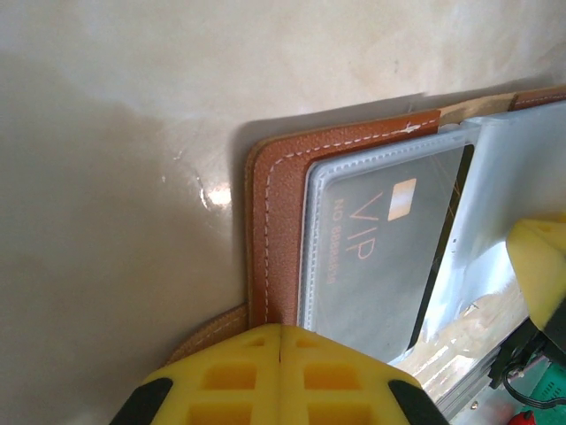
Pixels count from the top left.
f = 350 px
is the camera less than 200mm away from the dark card at (389, 252)
Yep

Which of the two, the surface at (181, 19) or the surface at (480, 89), is further from the camera?
The surface at (480, 89)

How far away from the viewer does the surface at (466, 297) sit?
~166mm

For the surface at (116, 243) and the surface at (390, 194), which is farther from the camera?
The surface at (390, 194)

Camera distance of the surface at (94, 262)?
~60mm

